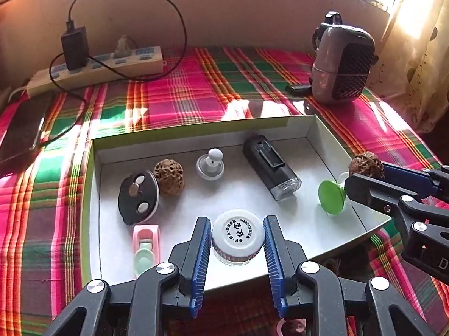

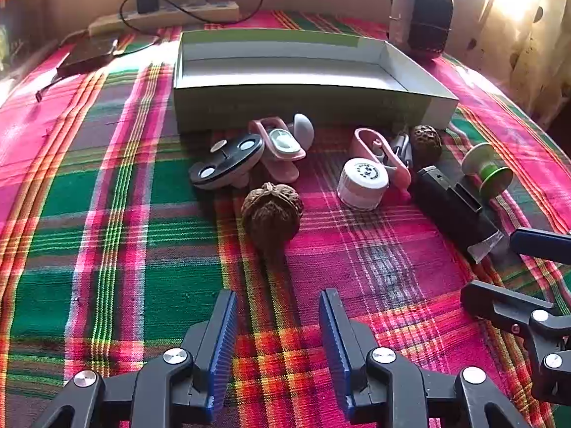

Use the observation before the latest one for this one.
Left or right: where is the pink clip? left
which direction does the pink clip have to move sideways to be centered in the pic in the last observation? left
